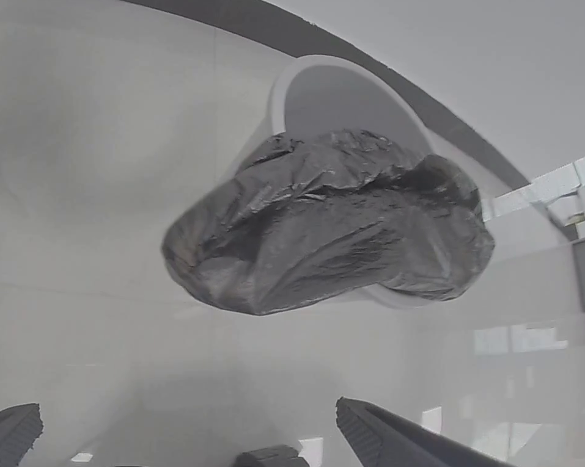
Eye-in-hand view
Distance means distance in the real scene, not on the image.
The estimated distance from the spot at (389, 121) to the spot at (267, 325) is 295 millimetres.
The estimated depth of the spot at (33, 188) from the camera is 291 millimetres.
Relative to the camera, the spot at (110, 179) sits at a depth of 355 millimetres.
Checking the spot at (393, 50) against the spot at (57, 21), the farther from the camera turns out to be the spot at (393, 50).
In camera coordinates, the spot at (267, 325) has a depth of 432 millimetres.
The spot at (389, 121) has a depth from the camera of 344 millimetres.
